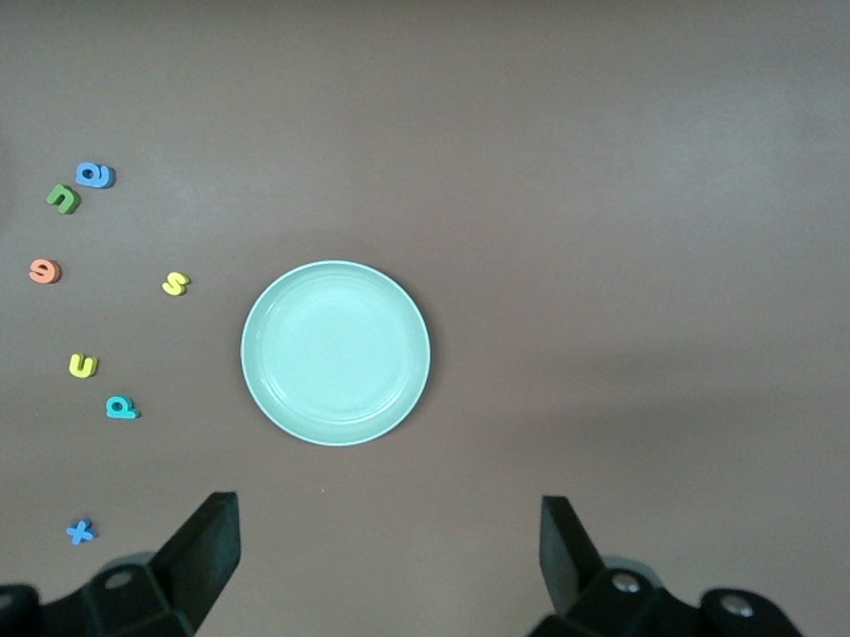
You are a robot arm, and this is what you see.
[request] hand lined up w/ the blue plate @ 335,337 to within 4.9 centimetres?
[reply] No.
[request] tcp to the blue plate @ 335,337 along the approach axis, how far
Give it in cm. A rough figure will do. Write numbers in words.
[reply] Forty centimetres.
